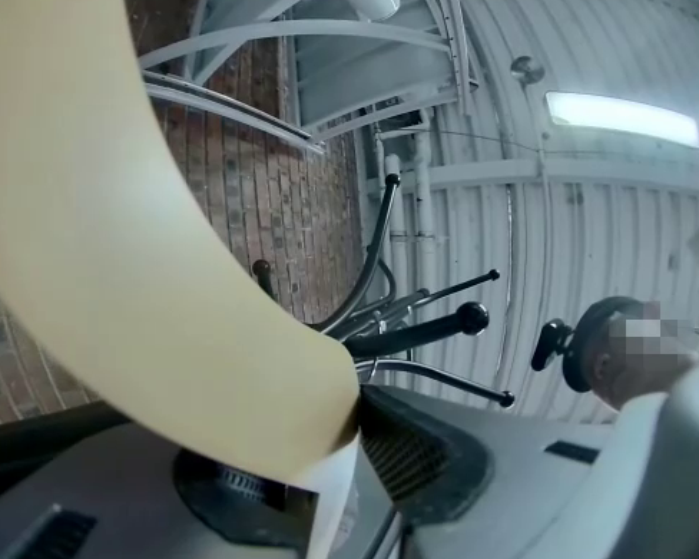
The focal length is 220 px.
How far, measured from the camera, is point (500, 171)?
1.093 metres

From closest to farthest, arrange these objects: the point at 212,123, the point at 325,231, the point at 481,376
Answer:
1. the point at 212,123
2. the point at 325,231
3. the point at 481,376

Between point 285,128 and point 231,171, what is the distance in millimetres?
266

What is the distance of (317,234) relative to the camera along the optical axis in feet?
3.270

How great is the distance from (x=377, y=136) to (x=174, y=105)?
1124 millimetres

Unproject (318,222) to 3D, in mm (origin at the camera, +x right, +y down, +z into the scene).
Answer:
(-145, -272, 1002)

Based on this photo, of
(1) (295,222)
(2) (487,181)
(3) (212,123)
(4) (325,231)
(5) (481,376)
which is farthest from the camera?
(5) (481,376)

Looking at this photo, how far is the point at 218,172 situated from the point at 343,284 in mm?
841

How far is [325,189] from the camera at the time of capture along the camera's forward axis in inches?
41.36

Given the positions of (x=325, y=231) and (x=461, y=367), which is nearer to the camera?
(x=325, y=231)

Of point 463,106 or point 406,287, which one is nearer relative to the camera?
point 463,106

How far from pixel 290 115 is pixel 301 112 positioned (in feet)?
0.157

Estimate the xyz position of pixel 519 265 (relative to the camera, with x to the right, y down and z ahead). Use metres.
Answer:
(1.171, -0.090, 1.298)

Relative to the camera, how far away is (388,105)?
46.08 inches

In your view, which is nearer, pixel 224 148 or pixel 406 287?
pixel 224 148

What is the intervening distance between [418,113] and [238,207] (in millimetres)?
1213

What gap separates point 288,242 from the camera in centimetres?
83.0

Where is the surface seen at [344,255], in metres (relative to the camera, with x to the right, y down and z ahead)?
(-0.028, -0.135, 1.221)

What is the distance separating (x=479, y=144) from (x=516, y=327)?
52.04 inches

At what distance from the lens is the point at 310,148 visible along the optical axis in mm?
803

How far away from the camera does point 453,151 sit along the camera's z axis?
1343 mm

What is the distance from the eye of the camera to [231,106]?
469 mm

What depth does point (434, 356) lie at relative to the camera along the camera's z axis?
1.685 metres
